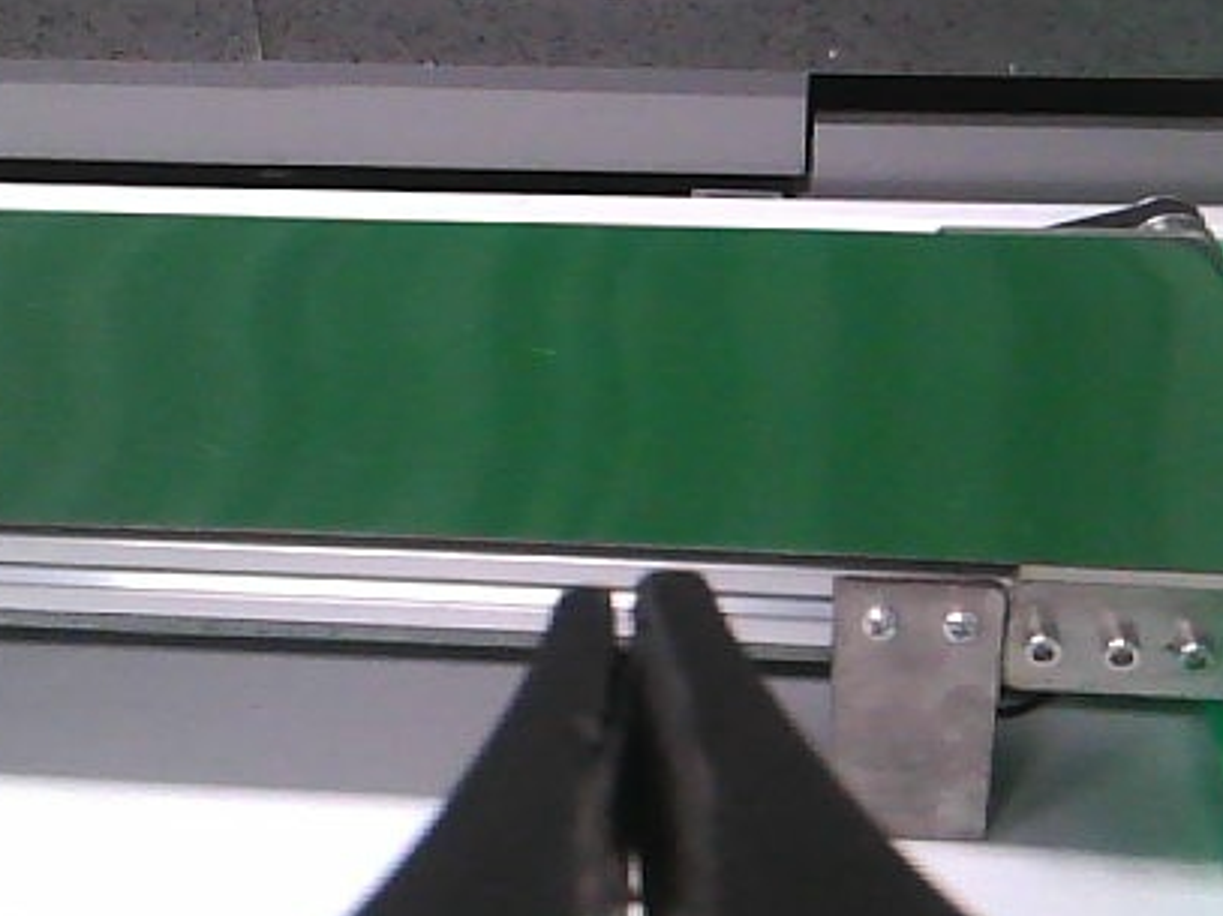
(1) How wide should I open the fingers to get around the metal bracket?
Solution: Just about 0.033 m.
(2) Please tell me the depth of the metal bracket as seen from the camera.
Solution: I'd say 0.297 m.
